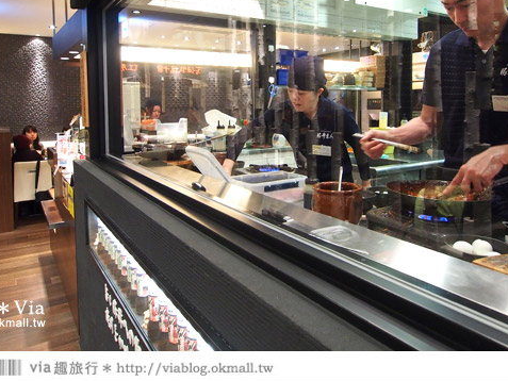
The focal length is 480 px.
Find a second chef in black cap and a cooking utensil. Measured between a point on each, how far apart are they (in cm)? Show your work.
Second chef in black cap: at (500, 90), depth: about 134.0 cm
Cooking utensil: at (392, 144), depth: about 165.2 cm
Gap across the image: about 27.3 cm
Depth gap = 165.2 - 134.0 = 31.2 cm
Straight-line distance = sqrt(gap across the image^2 + depth gap^2) = sqrt(27.3^2 + 31.2^2) = 41.5 cm
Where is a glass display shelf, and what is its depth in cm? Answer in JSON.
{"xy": [143, 294], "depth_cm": 158.2}
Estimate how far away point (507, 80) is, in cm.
130.3
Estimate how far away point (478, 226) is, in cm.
104.8
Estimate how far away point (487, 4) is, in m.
1.35
